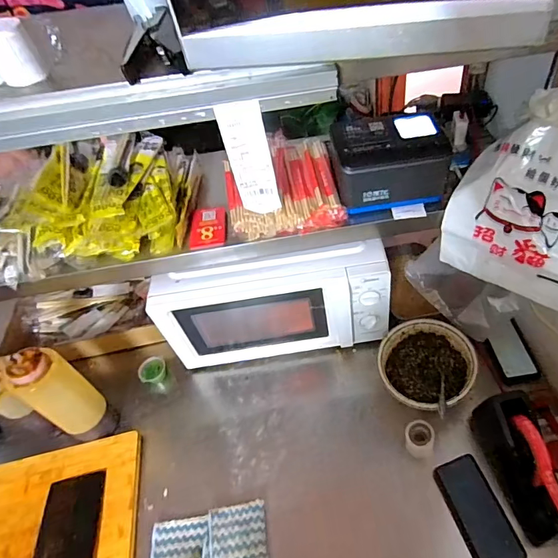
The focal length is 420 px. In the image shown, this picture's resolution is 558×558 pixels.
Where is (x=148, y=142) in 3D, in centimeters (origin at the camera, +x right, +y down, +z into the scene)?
(-23.5, -25.6, 82.3)

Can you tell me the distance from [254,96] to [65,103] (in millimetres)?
217

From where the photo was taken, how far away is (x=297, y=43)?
0.47 meters

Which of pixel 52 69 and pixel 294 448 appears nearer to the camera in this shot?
pixel 52 69

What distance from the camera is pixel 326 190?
0.72 meters

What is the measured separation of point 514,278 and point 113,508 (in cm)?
78.4

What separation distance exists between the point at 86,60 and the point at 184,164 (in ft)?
0.92

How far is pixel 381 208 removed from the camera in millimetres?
717

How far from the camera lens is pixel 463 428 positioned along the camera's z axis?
0.75 meters

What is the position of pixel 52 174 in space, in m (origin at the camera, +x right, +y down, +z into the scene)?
(-0.356, -0.169, 0.736)

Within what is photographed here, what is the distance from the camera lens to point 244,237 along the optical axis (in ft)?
2.40

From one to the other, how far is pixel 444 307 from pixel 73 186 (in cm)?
71.4

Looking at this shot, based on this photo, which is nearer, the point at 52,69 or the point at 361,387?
the point at 52,69

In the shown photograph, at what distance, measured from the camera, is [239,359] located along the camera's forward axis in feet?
3.10

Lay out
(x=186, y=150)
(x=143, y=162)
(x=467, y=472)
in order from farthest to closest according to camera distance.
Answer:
(x=186, y=150) → (x=143, y=162) → (x=467, y=472)

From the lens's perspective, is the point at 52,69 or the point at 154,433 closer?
the point at 52,69

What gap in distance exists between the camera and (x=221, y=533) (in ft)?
2.32

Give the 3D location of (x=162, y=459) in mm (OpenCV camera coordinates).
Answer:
(-209, 337, 839)

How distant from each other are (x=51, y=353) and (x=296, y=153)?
0.53 m

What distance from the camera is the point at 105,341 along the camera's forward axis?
0.99 meters

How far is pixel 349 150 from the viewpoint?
660mm

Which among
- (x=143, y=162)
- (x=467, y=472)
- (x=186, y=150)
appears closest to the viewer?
(x=467, y=472)

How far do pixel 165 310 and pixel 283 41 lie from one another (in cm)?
49.7
